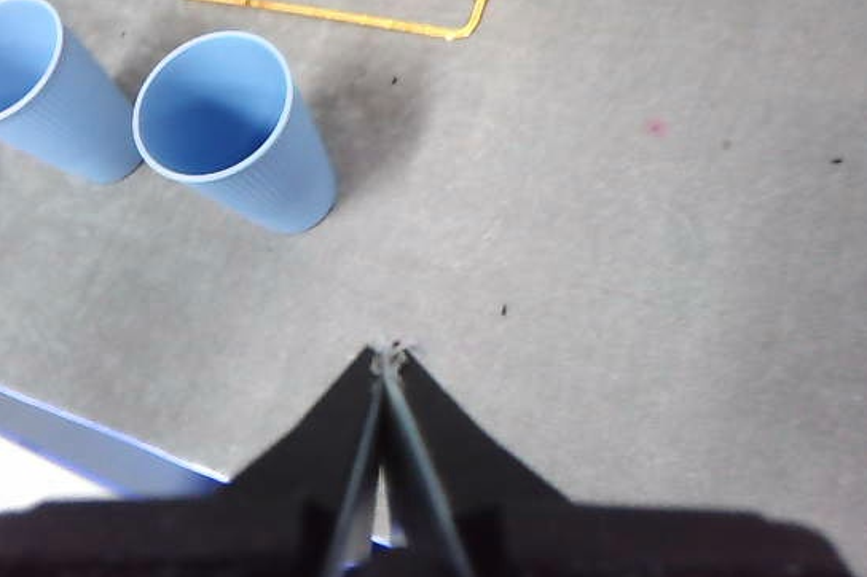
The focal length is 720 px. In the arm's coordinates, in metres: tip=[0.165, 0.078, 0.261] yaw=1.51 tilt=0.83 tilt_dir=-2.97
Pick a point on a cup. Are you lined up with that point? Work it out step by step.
Cup: pixel (16, 78)
Going straight down, the gripper lands at: (513, 502)
Error right in the image ≈ -0.285 m
Error up in the image ≈ 0.243 m
Image right, in the arm's axes = (cos(yaw), sin(yaw)) = (cos(1.51), sin(1.51)) = (0.061, 0.998)
Image up, in the arm's axes = (-sin(yaw), cos(yaw)) = (-0.998, 0.061)
Move = error right × image right + error up × image up = -0.285 × (0.061, 0.998) + 0.243 × (-0.998, 0.061) = (-0.260, -0.270) m
New position = tip + move = (0.165, 0.078) + (-0.260, -0.270) = (-0.095, -0.192) m
Length of the move = √((-0.260)² + (-0.270)²) = 0.375 m
Lined up (within 0.02 m)? 0.375 ≥ 0.02, so no
